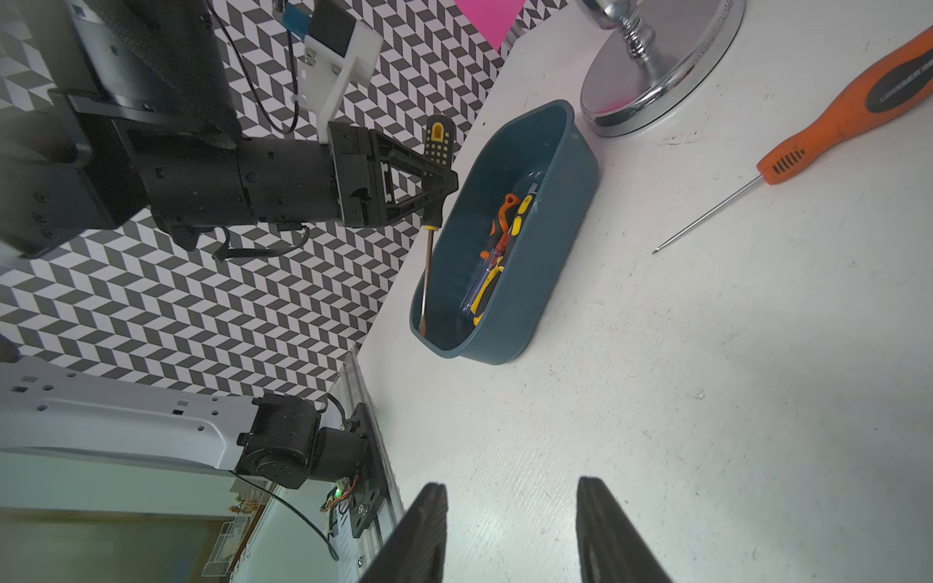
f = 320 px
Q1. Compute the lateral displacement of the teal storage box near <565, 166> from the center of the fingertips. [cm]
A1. 6.0 cm to the right

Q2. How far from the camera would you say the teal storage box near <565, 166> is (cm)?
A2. 26.4 cm

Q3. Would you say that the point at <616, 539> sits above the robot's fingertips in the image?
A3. no

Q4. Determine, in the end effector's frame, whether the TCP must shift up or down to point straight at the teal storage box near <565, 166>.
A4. up

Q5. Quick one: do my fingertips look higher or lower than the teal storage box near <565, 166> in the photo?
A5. lower

